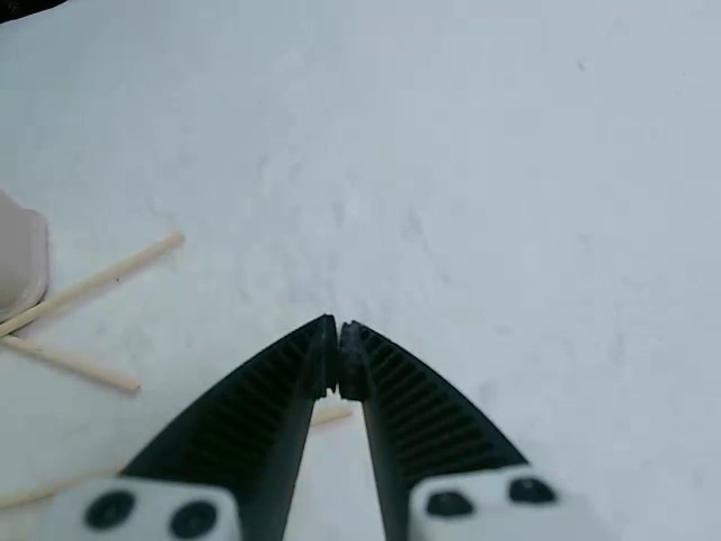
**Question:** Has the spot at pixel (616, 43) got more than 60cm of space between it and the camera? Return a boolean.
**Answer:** False

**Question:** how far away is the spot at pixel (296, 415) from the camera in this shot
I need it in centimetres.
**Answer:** The spot at pixel (296, 415) sits about 10.7cm away.

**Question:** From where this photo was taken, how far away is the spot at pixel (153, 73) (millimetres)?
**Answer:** Estimated at 343mm.

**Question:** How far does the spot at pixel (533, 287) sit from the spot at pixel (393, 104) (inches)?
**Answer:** 5.6in or so.

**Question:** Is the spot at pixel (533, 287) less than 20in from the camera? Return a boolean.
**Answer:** True

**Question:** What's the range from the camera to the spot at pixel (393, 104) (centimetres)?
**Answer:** Approximately 30.9cm.

